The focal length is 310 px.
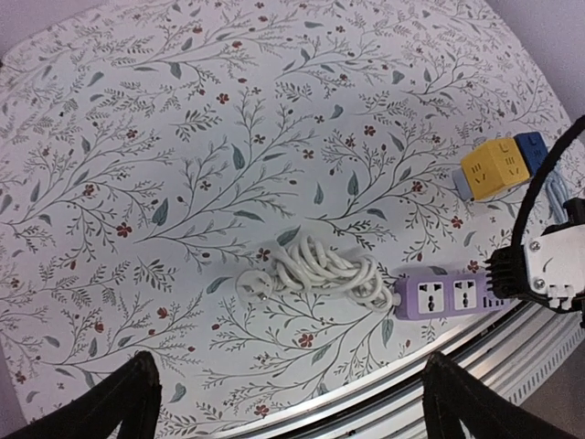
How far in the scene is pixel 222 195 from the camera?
1.143 feet

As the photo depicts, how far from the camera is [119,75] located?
1.248ft

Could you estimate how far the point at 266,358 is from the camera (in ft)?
1.001

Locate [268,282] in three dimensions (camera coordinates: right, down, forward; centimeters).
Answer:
(-2.0, 6.4, 29.2)

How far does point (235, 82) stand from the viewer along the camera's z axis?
1.289 ft

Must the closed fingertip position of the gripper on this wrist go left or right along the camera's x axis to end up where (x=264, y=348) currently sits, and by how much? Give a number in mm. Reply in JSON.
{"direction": "left", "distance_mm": 27}

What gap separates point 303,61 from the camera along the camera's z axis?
1.364 ft

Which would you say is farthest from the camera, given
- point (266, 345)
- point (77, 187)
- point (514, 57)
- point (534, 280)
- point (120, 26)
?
point (514, 57)

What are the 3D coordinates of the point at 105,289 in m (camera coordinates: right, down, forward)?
(-0.208, 0.084, 0.304)

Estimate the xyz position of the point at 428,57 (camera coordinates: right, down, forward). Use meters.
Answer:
(0.238, -0.271, 0.455)

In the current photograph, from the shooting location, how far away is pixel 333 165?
374mm

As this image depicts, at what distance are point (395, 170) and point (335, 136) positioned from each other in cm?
8.9

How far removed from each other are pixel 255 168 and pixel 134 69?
0.812 feet

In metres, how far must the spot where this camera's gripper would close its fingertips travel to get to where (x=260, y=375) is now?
0.240

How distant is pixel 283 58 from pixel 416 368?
1.475 ft

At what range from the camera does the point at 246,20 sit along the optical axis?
1.413 ft

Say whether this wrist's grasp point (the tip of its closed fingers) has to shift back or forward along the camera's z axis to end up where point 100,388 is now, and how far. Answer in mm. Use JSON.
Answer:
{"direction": "back", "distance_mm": 27}

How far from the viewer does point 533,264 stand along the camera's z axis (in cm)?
15.8

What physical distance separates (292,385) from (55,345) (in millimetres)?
284

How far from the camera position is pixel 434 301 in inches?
12.22

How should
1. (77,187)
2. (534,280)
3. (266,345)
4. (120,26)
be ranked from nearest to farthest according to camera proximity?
(534,280)
(266,345)
(77,187)
(120,26)

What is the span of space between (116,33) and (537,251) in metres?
0.606

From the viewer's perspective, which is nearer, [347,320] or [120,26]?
[347,320]

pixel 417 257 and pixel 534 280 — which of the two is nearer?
pixel 534 280

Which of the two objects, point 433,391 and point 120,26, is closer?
point 433,391

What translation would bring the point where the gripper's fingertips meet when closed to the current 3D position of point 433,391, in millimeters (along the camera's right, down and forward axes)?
(47, 5, -9)

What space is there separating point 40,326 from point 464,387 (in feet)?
1.374
